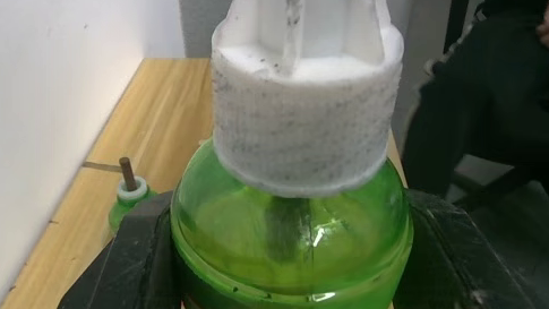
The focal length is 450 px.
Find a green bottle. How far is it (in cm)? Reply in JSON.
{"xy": [289, 280], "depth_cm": 6.5}
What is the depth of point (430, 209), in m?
0.07
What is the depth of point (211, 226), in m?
0.07
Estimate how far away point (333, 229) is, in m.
0.07
